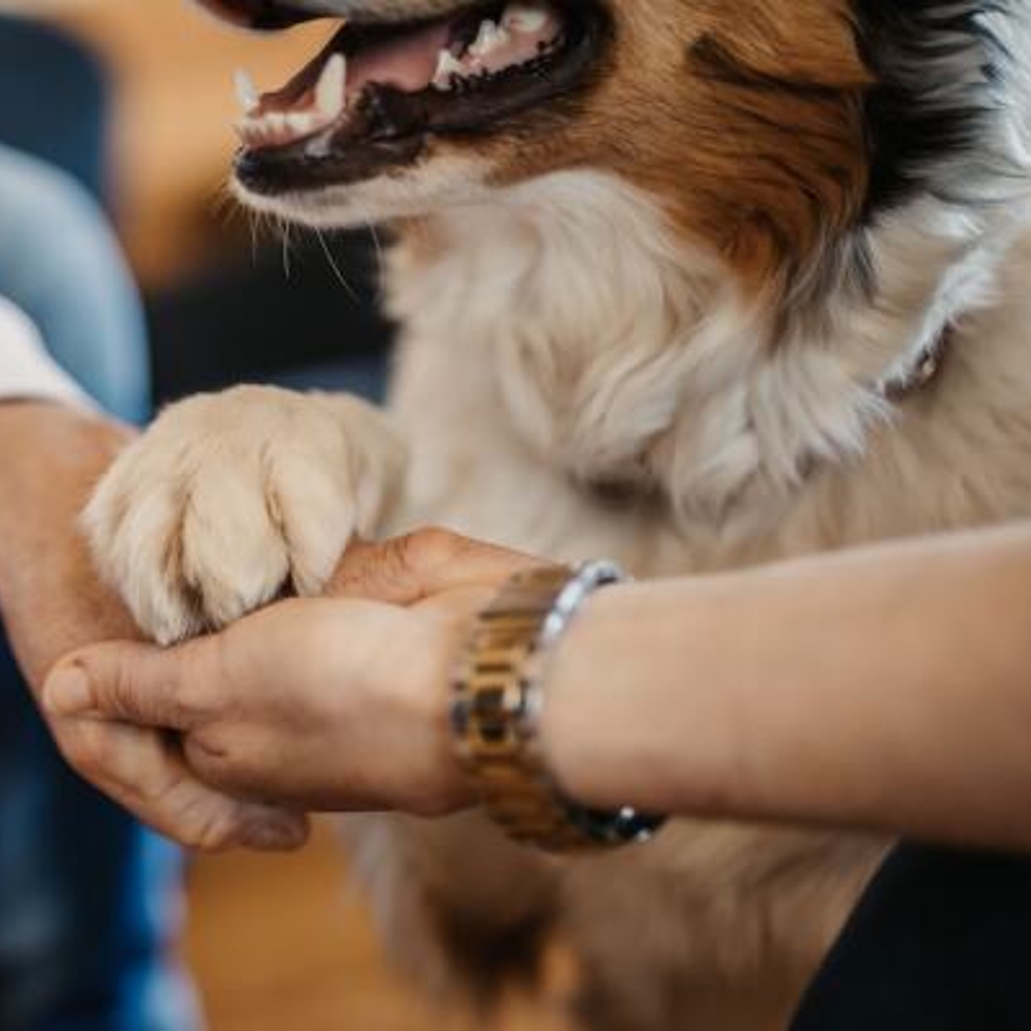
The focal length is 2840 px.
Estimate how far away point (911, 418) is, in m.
0.823
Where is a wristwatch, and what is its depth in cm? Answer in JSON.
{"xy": [521, 710], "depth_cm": 66.3}
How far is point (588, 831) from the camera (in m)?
0.681
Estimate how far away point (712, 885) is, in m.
0.839
